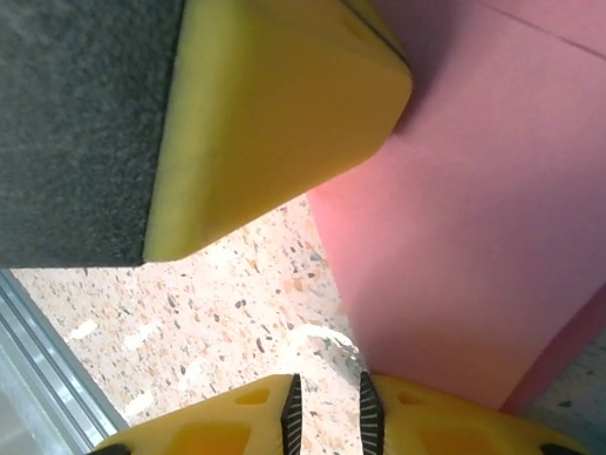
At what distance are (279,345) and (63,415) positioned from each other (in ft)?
0.70

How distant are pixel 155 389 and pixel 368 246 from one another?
0.12 metres

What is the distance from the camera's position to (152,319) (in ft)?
0.51

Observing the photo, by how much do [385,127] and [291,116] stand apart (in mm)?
22

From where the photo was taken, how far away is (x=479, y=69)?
63 millimetres

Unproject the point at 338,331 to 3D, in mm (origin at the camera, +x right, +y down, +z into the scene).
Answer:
(8, 22, 98)

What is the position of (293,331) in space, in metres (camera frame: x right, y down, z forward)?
(-0.002, 0.024, 0.108)

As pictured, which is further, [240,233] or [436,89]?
[240,233]

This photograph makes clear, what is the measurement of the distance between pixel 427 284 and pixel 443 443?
2.5 centimetres

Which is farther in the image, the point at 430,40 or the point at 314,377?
the point at 314,377

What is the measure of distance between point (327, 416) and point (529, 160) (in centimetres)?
7.6

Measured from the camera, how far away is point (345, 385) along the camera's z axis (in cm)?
10.1

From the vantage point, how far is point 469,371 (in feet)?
0.26

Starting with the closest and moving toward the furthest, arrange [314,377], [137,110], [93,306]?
[137,110], [314,377], [93,306]

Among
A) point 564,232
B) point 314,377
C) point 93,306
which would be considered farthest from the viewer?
point 93,306

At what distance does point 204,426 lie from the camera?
0.234ft

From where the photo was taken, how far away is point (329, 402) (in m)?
0.11

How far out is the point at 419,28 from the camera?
67 mm

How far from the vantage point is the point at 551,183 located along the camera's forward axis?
0.200 feet

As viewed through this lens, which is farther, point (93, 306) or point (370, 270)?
point (93, 306)

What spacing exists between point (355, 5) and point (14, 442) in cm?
45.2

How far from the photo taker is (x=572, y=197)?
6.0 cm

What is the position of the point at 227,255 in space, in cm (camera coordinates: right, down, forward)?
(-1.9, 0.7, 11.6)
